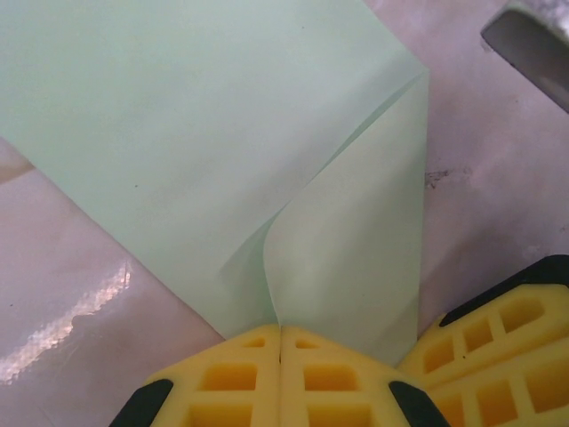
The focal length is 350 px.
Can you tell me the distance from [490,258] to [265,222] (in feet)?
0.253

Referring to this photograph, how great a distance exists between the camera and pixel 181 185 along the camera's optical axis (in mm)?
89

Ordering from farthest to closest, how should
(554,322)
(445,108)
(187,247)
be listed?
(445,108) > (187,247) > (554,322)

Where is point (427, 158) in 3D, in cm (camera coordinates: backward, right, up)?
(-10.8, 4.6, 1.8)

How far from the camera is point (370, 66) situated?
0.337ft

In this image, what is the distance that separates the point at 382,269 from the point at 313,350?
39mm

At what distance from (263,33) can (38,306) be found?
8.9cm

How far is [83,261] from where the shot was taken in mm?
83

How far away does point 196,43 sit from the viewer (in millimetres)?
90

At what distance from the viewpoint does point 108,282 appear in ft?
0.277

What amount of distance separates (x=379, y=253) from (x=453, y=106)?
0.053 m

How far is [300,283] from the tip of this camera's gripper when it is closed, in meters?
0.017

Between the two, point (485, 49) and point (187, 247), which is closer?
point (187, 247)

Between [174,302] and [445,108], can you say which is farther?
[445,108]

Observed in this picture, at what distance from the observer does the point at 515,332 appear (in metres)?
0.075

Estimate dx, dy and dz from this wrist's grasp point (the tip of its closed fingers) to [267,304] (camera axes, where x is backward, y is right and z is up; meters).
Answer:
(-0.001, -0.004, 0.010)

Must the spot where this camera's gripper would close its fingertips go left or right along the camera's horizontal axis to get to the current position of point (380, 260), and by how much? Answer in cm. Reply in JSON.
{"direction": "right", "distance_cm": 2.9}

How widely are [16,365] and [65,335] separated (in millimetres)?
12

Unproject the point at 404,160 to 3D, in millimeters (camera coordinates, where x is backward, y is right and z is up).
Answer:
(-106, 38, 17)

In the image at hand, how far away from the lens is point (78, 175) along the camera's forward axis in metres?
0.083

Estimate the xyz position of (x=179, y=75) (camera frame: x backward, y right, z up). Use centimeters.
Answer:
(-8.8, -2.5, 3.6)

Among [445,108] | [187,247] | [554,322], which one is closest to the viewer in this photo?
[554,322]

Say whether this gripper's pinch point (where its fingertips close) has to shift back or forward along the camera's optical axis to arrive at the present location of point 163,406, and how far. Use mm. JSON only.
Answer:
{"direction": "back", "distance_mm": 37}

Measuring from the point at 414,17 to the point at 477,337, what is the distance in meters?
0.094

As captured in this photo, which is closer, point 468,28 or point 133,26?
point 133,26

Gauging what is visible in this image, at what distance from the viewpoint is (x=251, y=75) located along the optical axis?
0.093 m

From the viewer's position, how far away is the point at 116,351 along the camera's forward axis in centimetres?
8.5
